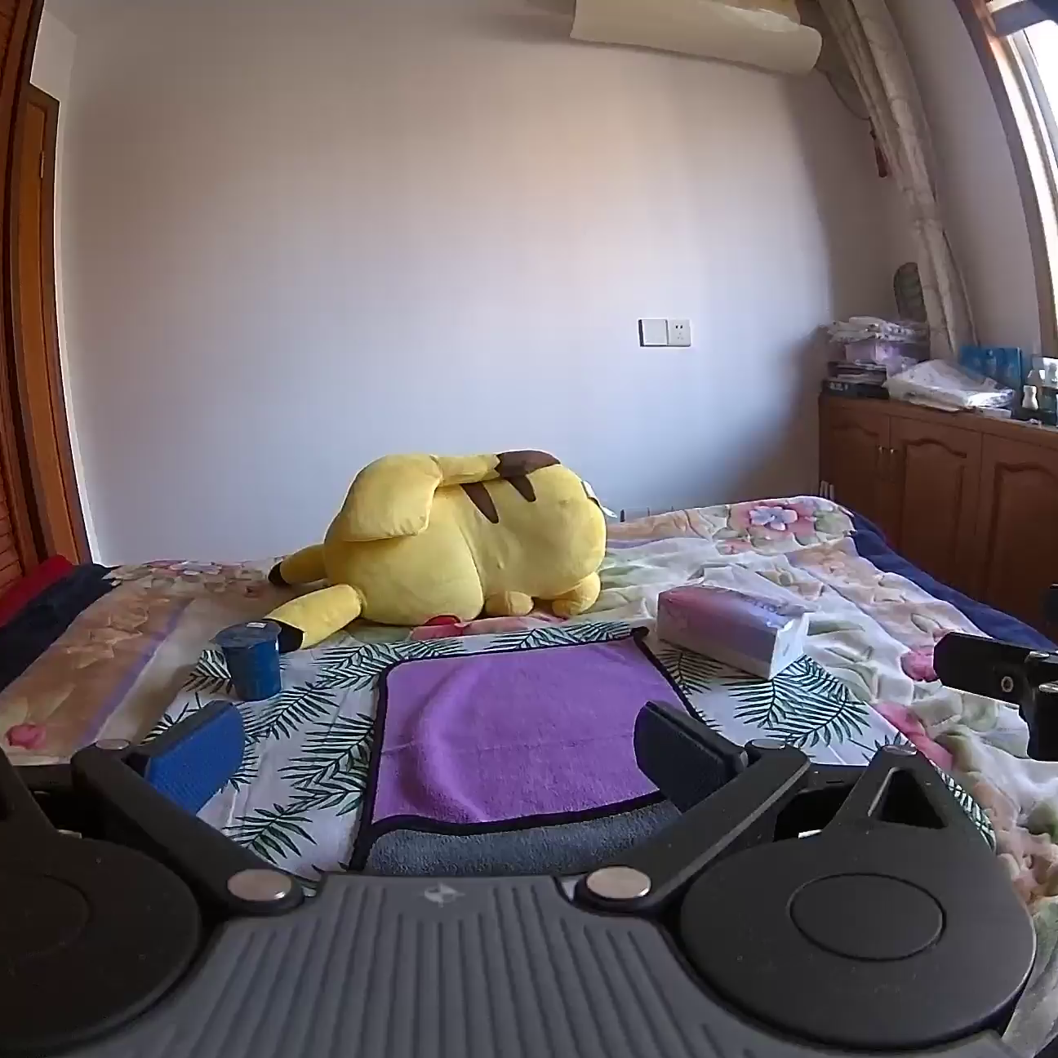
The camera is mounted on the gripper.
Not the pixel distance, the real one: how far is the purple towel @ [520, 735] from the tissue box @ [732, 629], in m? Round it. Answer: About 0.25 m
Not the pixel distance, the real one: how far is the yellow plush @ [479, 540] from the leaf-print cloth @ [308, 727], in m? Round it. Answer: About 0.35 m
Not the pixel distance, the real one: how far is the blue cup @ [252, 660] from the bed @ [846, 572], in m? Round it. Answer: About 0.87 m
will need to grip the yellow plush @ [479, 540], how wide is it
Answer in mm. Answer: About 208 mm
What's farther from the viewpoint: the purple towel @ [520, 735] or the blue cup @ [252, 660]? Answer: The blue cup
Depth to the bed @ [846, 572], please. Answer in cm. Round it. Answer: About 81 cm
